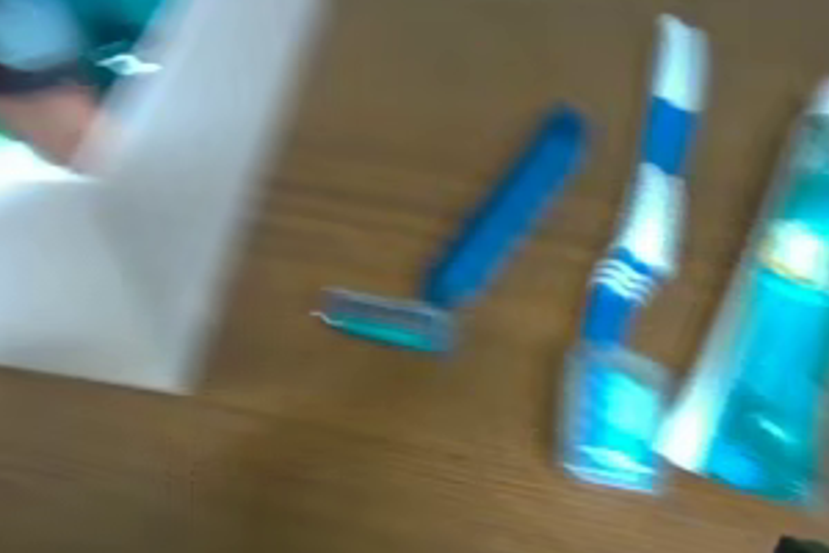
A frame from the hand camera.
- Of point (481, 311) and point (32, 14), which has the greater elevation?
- point (32, 14)
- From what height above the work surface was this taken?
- roughly 8.8 inches
